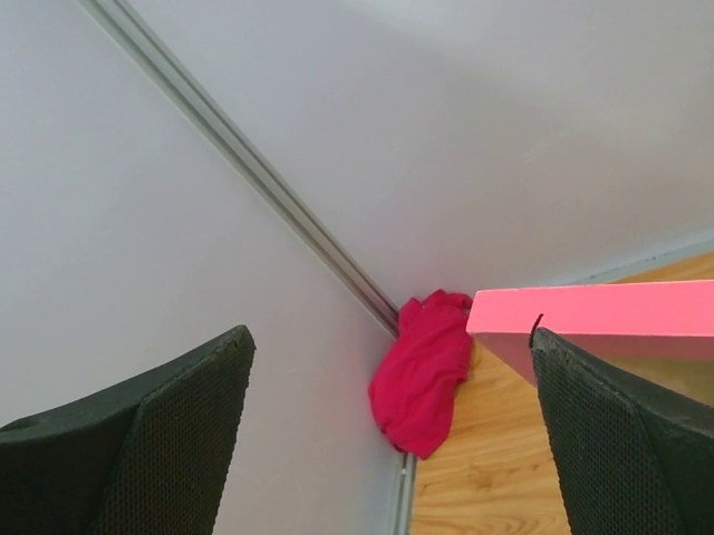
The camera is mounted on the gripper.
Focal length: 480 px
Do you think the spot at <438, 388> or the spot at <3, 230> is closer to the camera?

Closer: the spot at <3, 230>

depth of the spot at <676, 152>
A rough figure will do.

58 centimeters, roughly.

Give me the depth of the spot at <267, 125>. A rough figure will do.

68 centimeters or so.

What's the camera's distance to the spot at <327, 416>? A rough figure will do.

I'd estimate 68 centimeters.

